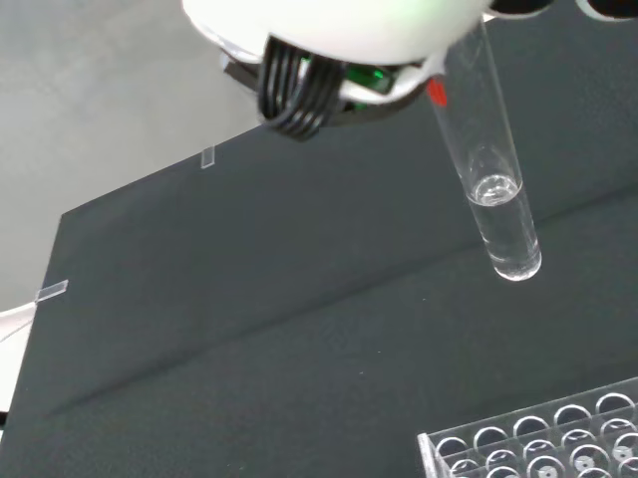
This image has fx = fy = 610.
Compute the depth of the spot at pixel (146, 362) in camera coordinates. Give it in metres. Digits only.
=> 0.615
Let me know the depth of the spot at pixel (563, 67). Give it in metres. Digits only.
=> 0.658
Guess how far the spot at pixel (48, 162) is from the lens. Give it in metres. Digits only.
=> 1.118
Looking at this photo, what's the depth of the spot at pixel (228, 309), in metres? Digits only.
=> 0.619
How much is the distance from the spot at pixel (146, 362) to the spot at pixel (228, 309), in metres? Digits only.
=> 0.098
